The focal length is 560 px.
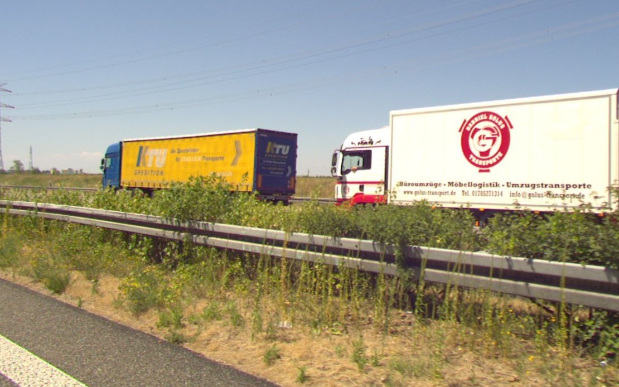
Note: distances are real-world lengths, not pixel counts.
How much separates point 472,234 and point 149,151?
30986mm

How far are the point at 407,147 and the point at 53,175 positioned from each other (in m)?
70.6

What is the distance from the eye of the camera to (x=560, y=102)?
1208cm

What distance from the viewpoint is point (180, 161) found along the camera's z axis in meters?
31.4

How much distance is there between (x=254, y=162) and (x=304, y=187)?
8.81ft

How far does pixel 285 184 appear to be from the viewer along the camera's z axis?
25128 mm

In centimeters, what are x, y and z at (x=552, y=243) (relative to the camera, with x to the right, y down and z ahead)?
(196, 39, 433)

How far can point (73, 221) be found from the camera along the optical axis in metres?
11.1

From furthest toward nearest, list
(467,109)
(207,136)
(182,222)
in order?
(207,136), (467,109), (182,222)

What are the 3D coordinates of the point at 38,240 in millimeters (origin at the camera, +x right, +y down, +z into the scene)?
(-5450, 888, 12009)

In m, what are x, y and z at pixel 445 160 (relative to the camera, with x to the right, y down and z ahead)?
(3.62, -0.84, 14.46)

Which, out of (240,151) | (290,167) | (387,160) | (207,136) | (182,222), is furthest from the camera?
(207,136)

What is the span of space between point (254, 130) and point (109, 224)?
1710 cm

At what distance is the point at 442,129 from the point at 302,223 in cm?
888

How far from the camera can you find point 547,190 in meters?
5.11

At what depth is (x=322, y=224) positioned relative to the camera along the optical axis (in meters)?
6.70

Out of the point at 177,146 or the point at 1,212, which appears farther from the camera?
the point at 177,146

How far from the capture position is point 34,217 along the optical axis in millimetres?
12262

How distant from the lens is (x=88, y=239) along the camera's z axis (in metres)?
11.1

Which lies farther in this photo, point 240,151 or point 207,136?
point 207,136

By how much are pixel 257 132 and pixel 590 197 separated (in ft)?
76.4

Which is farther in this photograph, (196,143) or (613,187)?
(196,143)

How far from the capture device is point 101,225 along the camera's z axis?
10250 mm
